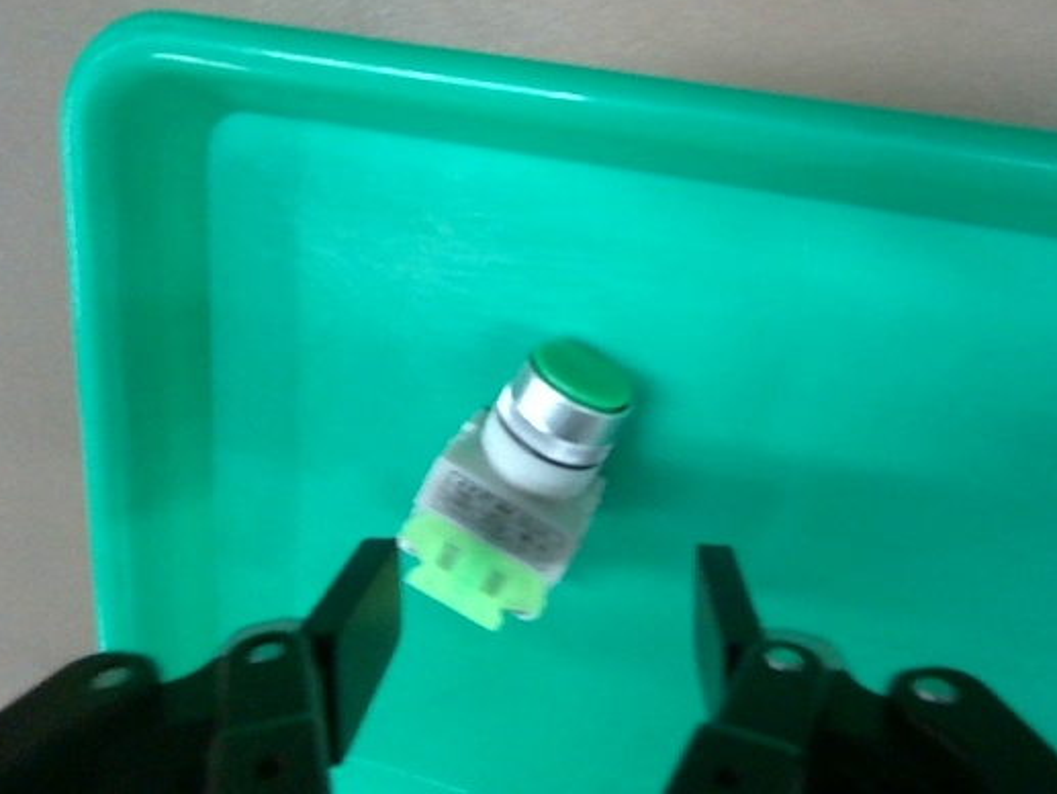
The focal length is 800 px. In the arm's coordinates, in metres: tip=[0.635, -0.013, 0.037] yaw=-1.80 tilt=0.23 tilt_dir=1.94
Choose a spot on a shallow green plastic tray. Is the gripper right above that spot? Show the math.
Shallow green plastic tray: at (931, 348)
Spot straight below the gripper: (560, 577)
Error right in the picture ≈ 0.080 m
Error up in the picture ≈ 0.048 m
Picture right, in the arm's axes = (cos(yaw), sin(yaw)) = (cos(-1.80), sin(-1.80)) = (-0.227, -0.974)
Picture up, in the arm's axes = (-sin(yaw), cos(yaw)) = (0.974, -0.227)
Move = error right × picture right + error up × picture up = 0.080 × (-0.227, -0.974) + 0.048 × (0.974, -0.227) = (0.029, -0.089) m
Target = tip + move = (0.635, -0.013) + (0.029, -0.089) = (0.664, -0.102) m
Distance to move = √(0.029² + (-0.089)²) = 0.094 m
Lined up (within 0.02 m)? 0.094 ≥ 0.02, so no
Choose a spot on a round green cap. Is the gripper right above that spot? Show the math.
Round green cap: at (581, 373)
Spot straight below the gripper: (560, 577)
Error right in the picture ≈ 0.003 m
Error up in the picture ≈ 0.043 m
Picture right, in the arm's axes = (cos(yaw), sin(yaw)) = (cos(-1.80), sin(-1.80)) = (-0.227, -0.974)
Picture up, in the arm's axes = (-sin(yaw), cos(yaw)) = (0.974, -0.227)
Move = error right × picture right + error up × picture up = 0.003 × (-0.227, -0.974) + 0.043 × (0.974, -0.227) = (0.041, -0.013) m
Target = tip + move = (0.635, -0.013) + (0.041, -0.013) = (0.676, -0.026) m
Distance to move = √(0.041² + (-0.013)²) = 0.043 m
Lined up (within 0.02 m)? 0.043 ≥ 0.02, so no
